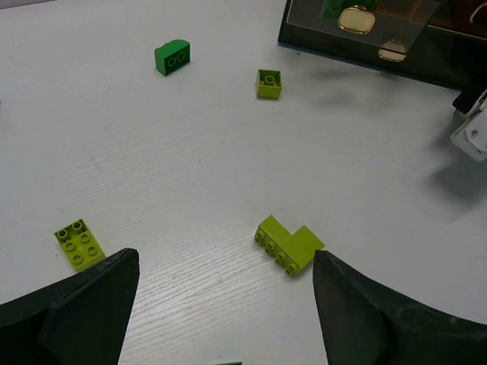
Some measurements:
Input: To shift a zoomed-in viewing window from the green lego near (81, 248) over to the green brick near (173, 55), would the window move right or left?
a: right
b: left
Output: a
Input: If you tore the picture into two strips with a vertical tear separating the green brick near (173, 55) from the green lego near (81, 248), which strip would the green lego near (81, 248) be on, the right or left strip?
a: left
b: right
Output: a
